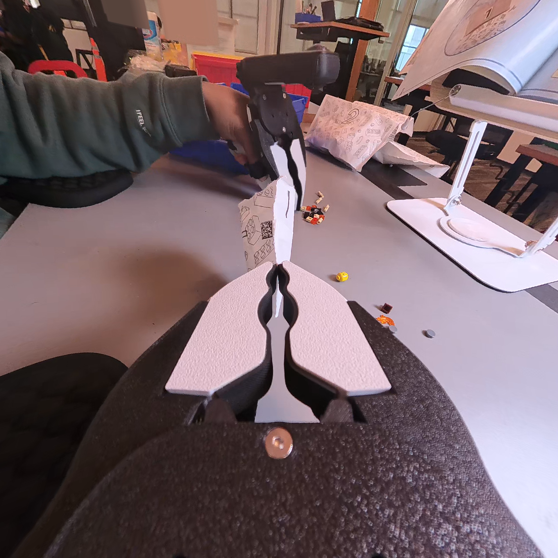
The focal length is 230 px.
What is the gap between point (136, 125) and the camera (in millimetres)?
315

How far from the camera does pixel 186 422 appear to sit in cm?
5.7

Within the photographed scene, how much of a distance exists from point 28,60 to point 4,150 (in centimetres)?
417.3

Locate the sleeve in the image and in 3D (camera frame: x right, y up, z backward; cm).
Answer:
(141,121), at (-18.3, 21.2, -31.3)

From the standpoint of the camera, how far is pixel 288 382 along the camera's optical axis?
75 mm

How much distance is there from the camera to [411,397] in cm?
6.2

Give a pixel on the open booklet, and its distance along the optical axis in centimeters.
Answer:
(483, 33), 24.4 centimeters

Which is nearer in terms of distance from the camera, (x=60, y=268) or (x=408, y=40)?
(x=60, y=268)

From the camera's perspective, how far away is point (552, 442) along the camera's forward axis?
0.164 metres

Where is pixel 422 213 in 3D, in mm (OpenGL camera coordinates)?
(245, 113, -400)

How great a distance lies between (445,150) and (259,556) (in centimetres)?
277.3

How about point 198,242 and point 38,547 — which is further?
point 198,242

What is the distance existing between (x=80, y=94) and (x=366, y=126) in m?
0.492

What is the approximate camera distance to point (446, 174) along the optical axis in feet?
7.974

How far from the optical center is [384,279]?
270 mm

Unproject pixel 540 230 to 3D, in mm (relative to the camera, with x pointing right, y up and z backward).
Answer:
(2000, 371, -1793)

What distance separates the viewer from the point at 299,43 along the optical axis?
448.0 centimetres

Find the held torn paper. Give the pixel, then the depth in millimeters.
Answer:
(262,226), 152 millimeters

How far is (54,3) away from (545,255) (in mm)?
4940

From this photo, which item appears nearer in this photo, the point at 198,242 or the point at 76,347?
the point at 76,347
